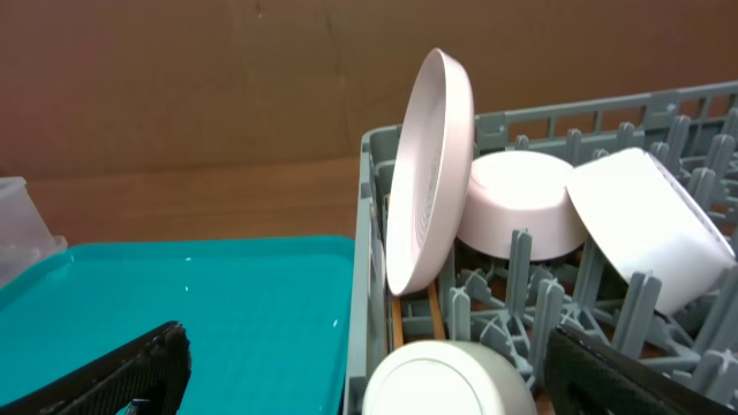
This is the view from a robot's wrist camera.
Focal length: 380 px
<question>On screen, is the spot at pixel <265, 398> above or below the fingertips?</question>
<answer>In the photo, the spot at pixel <265, 398> is below the fingertips.</answer>
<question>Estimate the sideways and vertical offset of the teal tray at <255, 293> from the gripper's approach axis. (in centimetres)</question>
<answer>You'd move 11 cm left and 16 cm down.</answer>
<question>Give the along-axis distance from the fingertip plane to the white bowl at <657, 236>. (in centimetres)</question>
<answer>Around 12 cm forward.</answer>
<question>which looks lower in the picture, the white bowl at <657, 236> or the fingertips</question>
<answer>In the picture, the fingertips appear lower than the white bowl at <657, 236>.</answer>
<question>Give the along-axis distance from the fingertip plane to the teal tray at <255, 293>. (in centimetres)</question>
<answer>Around 23 cm forward.</answer>
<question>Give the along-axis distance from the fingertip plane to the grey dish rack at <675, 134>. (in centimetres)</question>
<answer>Around 31 cm forward.</answer>
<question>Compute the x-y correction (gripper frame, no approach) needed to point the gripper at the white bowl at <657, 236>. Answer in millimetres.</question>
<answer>Shift 168 mm right and 34 mm down.</answer>
